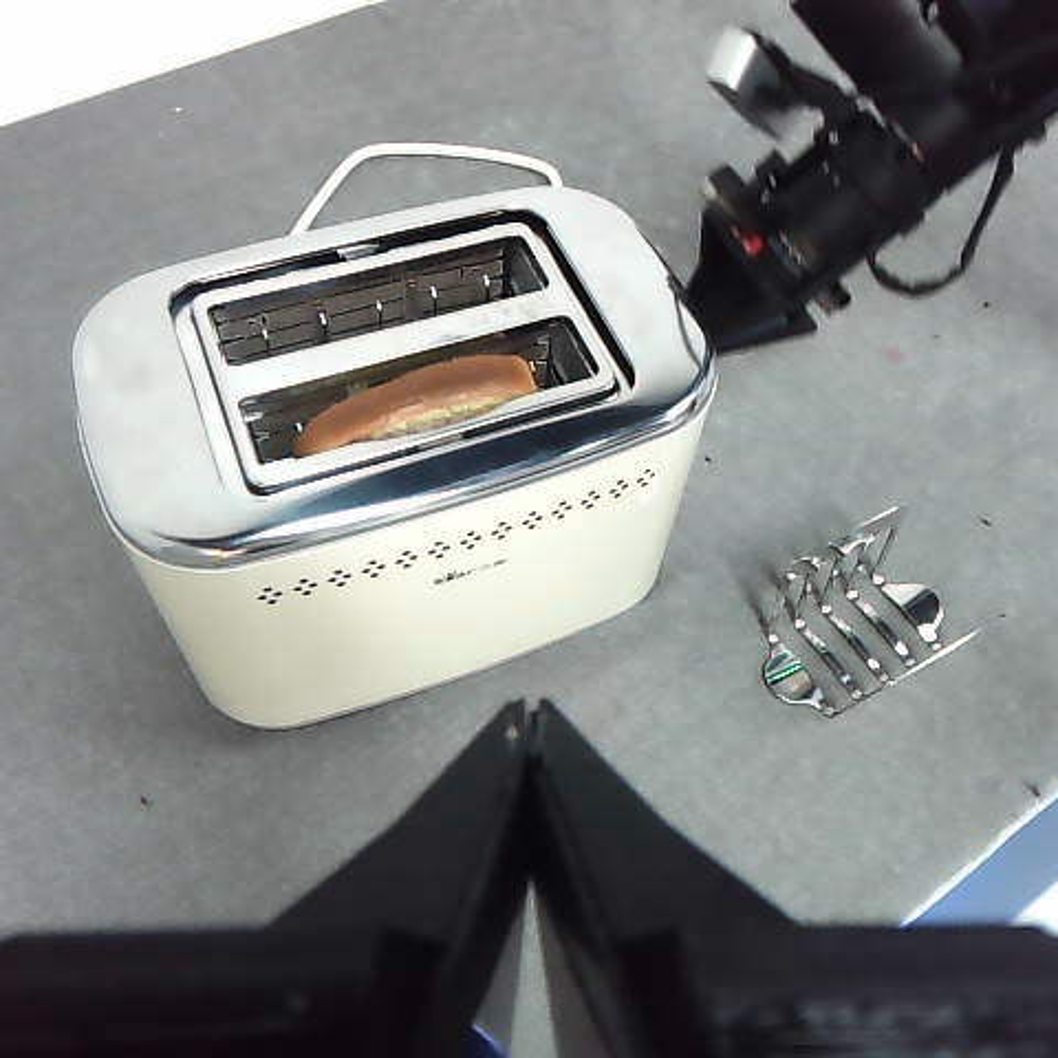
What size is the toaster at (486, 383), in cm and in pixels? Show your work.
Physical span ≈ 24.6 cm
Edge pixels: (141, 577), (674, 279)
Span in the image = sqrt((674 - 141)^2 + (577 - 279)^2) = 611 px
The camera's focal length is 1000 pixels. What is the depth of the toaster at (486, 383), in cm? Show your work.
Distance from the camera = focal length * physical span / span in the image = 1000 * 24.6 / 611 = 40.3 cm
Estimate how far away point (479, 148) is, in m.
0.747
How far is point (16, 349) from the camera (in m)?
0.630
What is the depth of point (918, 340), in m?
0.664
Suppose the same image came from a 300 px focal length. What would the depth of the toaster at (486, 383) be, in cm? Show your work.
Distance from the camera = focal length * physical span / span in the image = 300 * 24.6 / 611 = 12.1 cm
